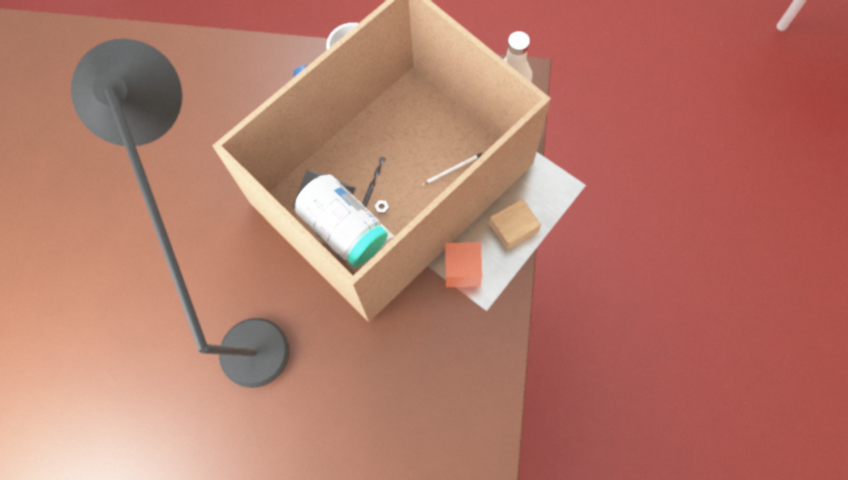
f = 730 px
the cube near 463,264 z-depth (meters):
1.157
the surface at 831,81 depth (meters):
2.098
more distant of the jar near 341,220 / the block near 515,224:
block
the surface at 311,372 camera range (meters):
1.163
